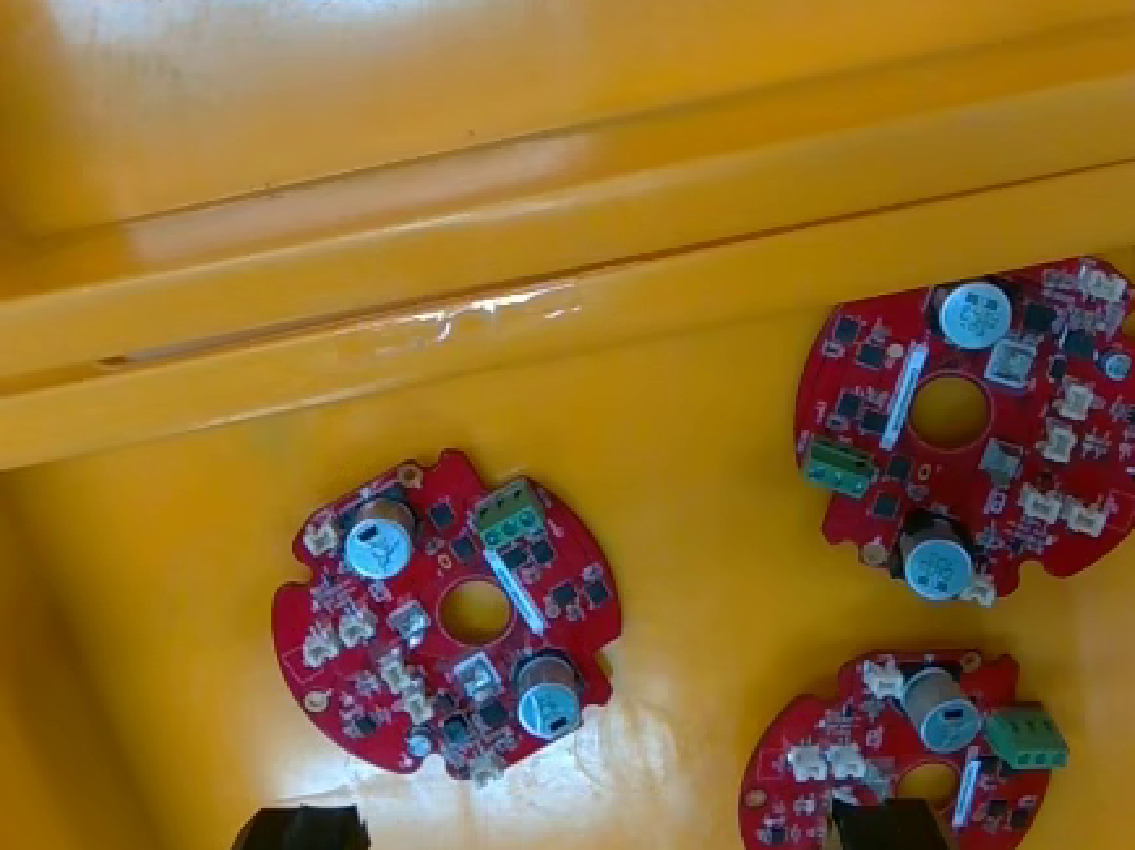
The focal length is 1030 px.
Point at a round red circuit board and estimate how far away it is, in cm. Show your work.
Location: (789, 786)
Edges: (745, 779), (994, 749)
Span in pixels = sqrt((994 - 745)**2 + (779 - 749)**2) = 251 px
True span ~ 7.1 cm
Depth = focal length * true span / span in pixels = 1030 * 7.1 / 251 = 29.1 cm
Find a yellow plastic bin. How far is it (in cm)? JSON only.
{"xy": [353, 9], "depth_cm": 23.8}
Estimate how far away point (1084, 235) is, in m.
0.184
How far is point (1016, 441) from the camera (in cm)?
25.3
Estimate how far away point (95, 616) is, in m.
0.289
